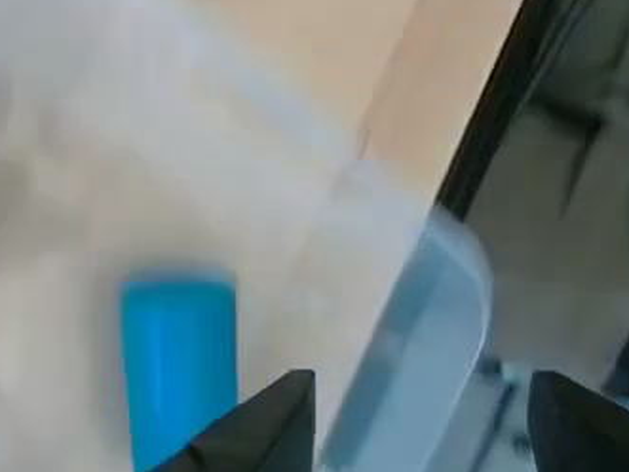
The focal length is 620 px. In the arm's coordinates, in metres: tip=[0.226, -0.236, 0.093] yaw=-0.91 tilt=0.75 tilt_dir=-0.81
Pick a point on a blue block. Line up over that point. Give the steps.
Blue block: at (179, 362)
Going straight down, the gripper lands at: (168, 285)
Error right in the picture ≈ -0.002 m
Error up in the picture ≈ -0.021 m
Picture right, in the arm's axes = (cos(yaw), sin(yaw)) = (cos(-0.91), sin(-0.91)) = (0.614, -0.790)
Picture up, in the arm's axes = (-sin(yaw), cos(yaw)) = (0.790, 0.614)
Move = error right × picture right + error up × picture up = -0.002 × (0.614, -0.790) + (-0.021) × (0.790, 0.614) = (-0.018, -0.011) m
Goal = tip + move = (0.226, -0.236) + (-0.018, -0.011) = (0.208, -0.247) m
Distance to move = √((-0.018)² + (-0.011)²) = 0.021 m
Lined up before the move (within 0.02 m)? 0.021 ≥ 0.02, so no
